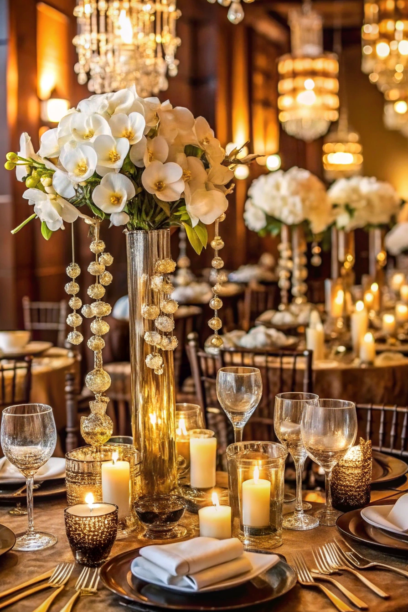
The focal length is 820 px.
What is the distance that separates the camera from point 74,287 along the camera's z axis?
1519mm

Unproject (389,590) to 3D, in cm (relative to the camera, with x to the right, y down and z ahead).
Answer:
(28, 43, 124)

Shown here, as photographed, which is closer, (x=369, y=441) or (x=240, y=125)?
(x=369, y=441)

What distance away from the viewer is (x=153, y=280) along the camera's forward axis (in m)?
1.52

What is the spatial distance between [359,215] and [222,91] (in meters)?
5.23

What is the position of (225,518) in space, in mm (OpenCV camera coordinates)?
(35, 349, 1348)

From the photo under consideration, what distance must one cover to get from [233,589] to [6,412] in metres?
0.55

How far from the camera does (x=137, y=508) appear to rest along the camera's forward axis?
1453 mm

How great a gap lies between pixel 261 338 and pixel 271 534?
211 cm

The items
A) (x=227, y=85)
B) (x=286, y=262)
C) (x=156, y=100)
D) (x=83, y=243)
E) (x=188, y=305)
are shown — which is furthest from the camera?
(x=227, y=85)

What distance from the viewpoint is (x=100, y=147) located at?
1.39m

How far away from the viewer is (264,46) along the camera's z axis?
37.4 feet

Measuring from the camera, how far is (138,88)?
5321mm

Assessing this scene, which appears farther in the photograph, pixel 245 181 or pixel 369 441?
pixel 245 181

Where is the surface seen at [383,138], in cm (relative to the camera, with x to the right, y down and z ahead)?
(313, -291, 1433)

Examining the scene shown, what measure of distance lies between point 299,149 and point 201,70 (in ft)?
12.3

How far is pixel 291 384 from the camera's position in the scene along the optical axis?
3.29 meters

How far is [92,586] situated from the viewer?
126 centimetres

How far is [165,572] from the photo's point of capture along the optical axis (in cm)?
120

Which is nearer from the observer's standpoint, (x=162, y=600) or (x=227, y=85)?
(x=162, y=600)

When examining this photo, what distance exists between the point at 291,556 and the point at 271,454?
0.19 metres

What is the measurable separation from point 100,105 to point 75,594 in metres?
0.80

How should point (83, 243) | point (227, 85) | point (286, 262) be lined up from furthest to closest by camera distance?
point (227, 85) > point (83, 243) > point (286, 262)
